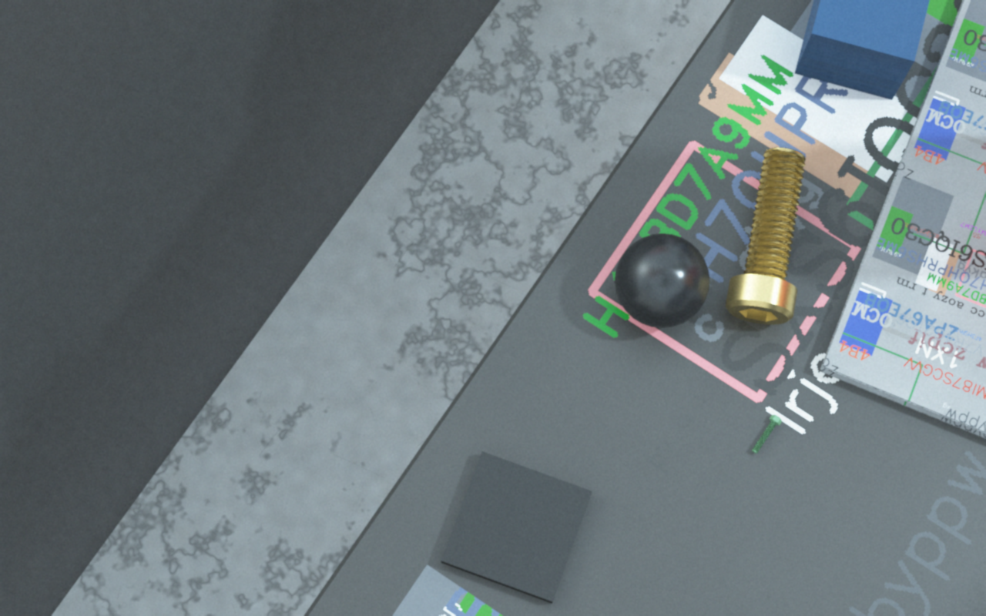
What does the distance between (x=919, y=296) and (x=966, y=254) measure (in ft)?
0.10

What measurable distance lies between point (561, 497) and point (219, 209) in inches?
23.17

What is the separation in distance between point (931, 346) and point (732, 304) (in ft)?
0.31

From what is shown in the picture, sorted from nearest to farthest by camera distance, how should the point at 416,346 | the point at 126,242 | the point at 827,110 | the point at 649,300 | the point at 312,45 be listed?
the point at 649,300, the point at 827,110, the point at 126,242, the point at 312,45, the point at 416,346

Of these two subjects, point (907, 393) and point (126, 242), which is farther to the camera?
point (126, 242)

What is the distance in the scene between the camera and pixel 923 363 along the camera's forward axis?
0.90 metres

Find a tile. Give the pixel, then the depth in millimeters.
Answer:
(516, 527), 880 millimeters

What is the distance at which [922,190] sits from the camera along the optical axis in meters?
0.92

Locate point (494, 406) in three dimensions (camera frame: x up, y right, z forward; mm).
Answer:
(-45, 1, 902)

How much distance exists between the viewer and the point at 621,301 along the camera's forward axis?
0.89 metres

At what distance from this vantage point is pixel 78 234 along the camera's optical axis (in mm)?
1184

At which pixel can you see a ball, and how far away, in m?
(662, 280), 0.876 m

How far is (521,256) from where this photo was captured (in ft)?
5.71

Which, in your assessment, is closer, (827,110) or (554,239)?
(827,110)

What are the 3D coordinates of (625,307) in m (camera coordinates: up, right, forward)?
(0.000, 0.060, 0.891)

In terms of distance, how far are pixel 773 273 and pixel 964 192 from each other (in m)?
0.10

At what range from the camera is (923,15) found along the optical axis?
0.91 metres

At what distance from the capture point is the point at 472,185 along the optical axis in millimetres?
1756

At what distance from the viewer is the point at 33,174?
1069mm
